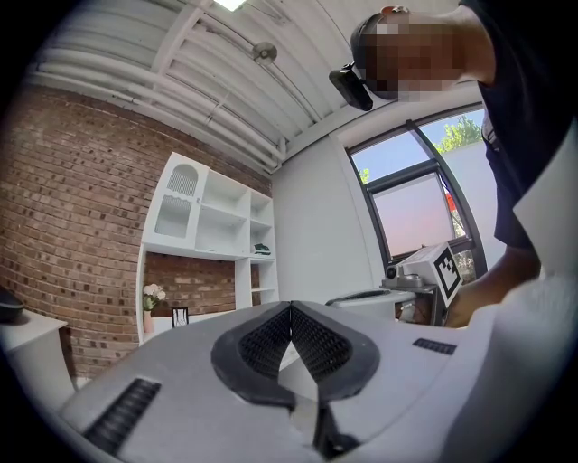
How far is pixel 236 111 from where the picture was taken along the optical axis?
1344 mm

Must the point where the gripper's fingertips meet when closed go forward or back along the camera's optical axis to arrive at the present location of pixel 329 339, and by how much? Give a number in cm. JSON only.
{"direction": "back", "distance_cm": 4.6}

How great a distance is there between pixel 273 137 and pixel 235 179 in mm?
920

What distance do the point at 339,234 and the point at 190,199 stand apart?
1.273m

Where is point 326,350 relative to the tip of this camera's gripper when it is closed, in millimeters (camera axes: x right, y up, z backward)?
(13, -17, 47)

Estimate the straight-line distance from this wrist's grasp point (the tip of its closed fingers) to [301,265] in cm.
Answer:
135.9

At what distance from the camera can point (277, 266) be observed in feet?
5.267

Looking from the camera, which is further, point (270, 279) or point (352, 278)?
point (270, 279)

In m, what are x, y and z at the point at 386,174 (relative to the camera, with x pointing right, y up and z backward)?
(1.164, 0.688, -1.387)

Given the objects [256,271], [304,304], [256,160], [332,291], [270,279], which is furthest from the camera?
[256,160]

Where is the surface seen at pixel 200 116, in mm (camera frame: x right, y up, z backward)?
(-949, 1192, -1005)

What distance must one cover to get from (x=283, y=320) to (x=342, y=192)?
1454 millimetres

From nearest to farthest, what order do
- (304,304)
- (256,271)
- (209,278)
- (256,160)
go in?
(304,304)
(209,278)
(256,271)
(256,160)

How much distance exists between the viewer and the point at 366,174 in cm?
154.4

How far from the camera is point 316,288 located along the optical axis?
1264 mm

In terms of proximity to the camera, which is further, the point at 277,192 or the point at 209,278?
the point at 277,192

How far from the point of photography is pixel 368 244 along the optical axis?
1.091m

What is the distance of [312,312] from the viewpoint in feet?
0.287

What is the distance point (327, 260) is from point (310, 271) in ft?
0.705

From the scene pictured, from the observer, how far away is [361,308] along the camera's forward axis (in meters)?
0.125

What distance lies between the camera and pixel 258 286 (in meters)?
1.350

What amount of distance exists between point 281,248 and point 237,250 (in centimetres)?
60.4

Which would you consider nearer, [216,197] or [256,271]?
[216,197]

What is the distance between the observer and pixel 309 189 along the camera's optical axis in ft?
5.312

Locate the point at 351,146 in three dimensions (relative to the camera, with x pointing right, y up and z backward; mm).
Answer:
(878, 1230, -1697)

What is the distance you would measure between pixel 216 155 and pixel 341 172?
1.536 metres

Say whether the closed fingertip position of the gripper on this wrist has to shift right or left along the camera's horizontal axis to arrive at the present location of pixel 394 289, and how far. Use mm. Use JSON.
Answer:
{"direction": "right", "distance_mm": 147}
